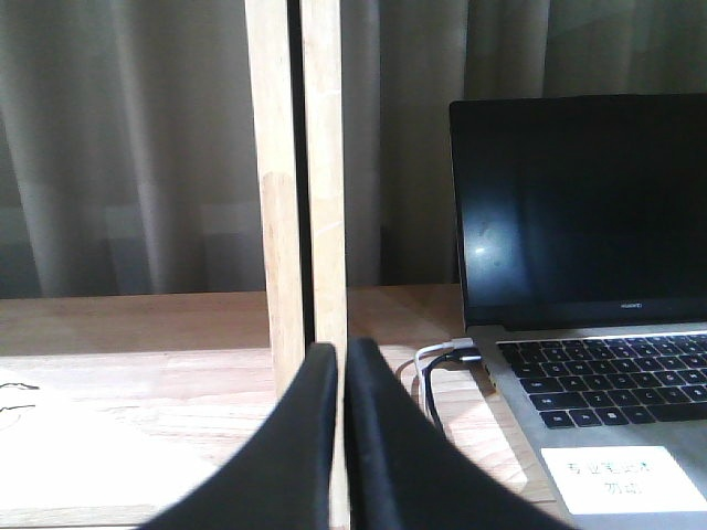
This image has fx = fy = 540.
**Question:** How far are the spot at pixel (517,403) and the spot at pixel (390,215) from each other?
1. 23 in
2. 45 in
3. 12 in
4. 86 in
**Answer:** 3.

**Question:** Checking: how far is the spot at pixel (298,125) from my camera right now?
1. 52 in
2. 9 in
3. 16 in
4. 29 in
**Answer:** 2.

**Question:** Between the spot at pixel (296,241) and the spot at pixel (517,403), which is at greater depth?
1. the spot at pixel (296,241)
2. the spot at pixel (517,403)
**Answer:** 2.

